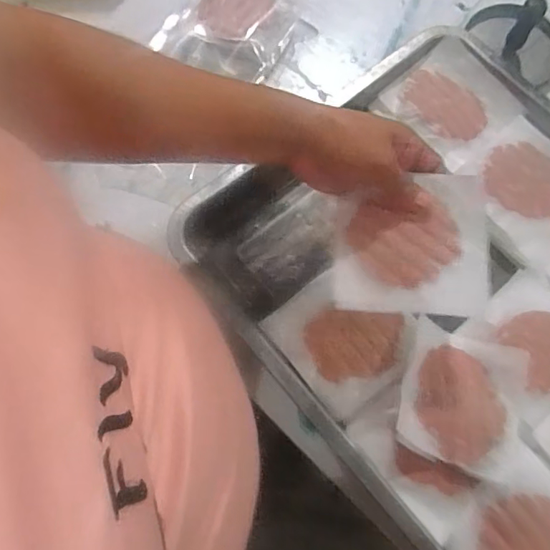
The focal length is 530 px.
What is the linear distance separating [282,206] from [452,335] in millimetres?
205

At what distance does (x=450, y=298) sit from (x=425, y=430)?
11.5 cm

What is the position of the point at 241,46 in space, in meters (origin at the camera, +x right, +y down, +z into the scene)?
(-0.036, -0.246, 0.570)

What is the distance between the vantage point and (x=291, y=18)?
1.914 feet

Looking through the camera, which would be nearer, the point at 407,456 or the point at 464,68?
the point at 407,456

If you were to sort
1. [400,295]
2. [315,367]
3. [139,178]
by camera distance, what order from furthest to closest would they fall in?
1. [139,178]
2. [315,367]
3. [400,295]

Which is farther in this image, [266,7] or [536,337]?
[266,7]

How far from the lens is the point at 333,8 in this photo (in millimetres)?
626

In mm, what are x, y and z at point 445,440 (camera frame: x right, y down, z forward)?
(139, 135, 431)

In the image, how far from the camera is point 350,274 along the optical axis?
40.9 cm

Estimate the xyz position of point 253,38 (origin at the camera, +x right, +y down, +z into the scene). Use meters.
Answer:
(-0.023, -0.253, 0.568)

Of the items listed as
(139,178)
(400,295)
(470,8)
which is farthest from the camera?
(470,8)

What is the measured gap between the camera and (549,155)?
53.5cm

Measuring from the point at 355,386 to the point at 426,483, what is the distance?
3.72 inches

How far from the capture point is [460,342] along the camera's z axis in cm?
47.8

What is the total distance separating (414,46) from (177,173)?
10.97 inches

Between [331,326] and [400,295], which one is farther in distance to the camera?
[331,326]

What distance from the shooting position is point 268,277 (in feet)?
1.661

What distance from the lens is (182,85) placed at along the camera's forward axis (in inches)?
13.84

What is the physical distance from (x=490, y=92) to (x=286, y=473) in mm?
441

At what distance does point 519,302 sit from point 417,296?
0.146 metres

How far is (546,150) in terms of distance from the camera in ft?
1.762

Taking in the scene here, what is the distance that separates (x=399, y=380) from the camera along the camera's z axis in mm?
453
